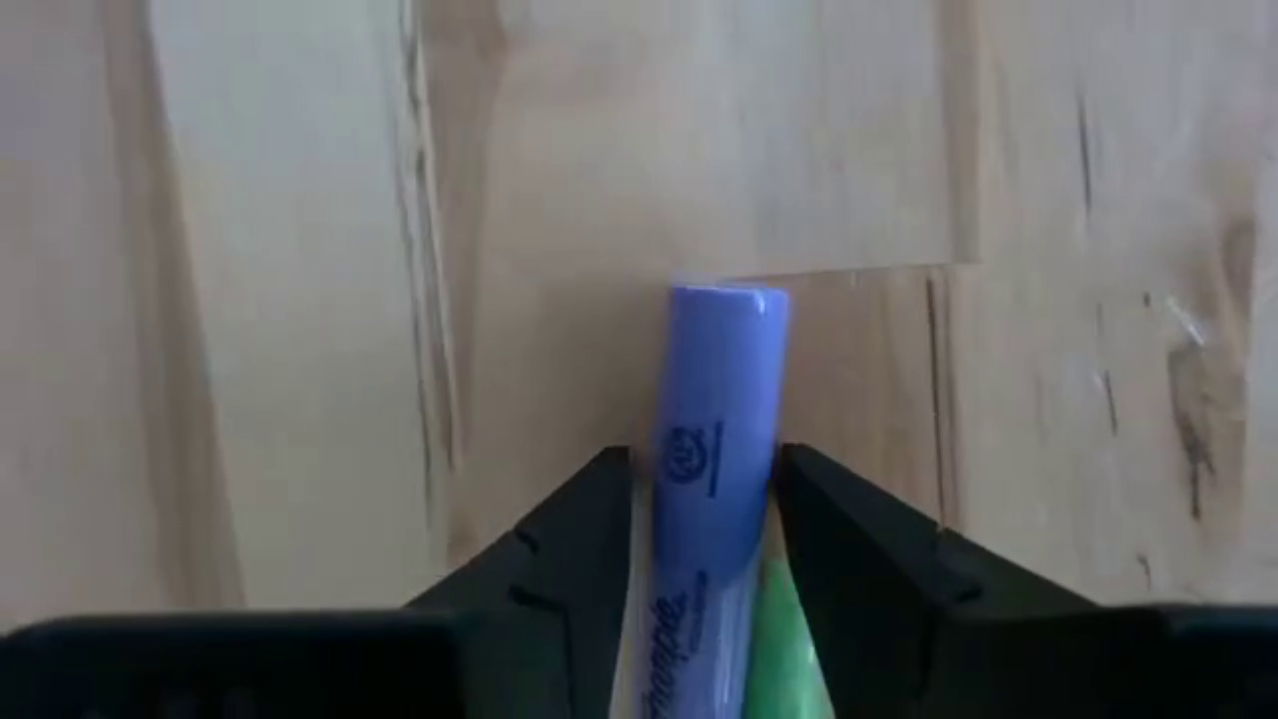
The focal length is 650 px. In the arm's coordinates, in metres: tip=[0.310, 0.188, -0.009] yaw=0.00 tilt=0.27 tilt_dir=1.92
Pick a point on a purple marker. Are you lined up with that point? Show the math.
Purple marker: at (707, 430)
Where the gripper would land: (714, 470)
Offset right in the image ≈ -0.001 m
Offset up in the image ≈ 0.010 m
Image right, in the arm's axes = (cos(yaw), sin(yaw)) = (cos(0.00), sin(0.00)) = (1.000, 0.000)
Image up, in the arm's axes = (-sin(yaw), cos(yaw)) = (0.000, 1.000)
Move = offset right × image right + offset up × image up = -0.001 × (1.000, 0.000) + 0.010 × (0.000, 1.000) = (-0.001, 0.010) m
Target = tip + move = (0.310, 0.188) + (-0.001, 0.010) = (0.309, 0.198) m
Distance to move = √((-0.001)² + 0.010²) = 0.010 m
Lined up (within 0.02 m)? 0.010 < 0.02, so yes
